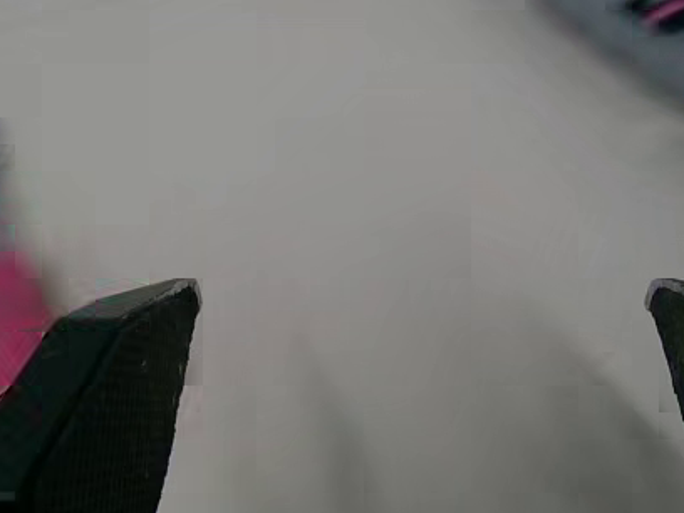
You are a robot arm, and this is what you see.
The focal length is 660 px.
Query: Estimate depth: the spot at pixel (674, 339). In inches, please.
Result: 3.7 inches.
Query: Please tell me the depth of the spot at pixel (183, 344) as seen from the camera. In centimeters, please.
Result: 9.8 centimeters.
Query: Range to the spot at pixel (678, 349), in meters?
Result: 0.093 meters.
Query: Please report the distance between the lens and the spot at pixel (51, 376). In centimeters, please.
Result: 6.7 centimeters.
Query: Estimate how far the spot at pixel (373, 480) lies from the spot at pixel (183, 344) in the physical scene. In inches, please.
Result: 3.2 inches.
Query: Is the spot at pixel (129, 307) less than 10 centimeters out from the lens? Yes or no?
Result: Yes.
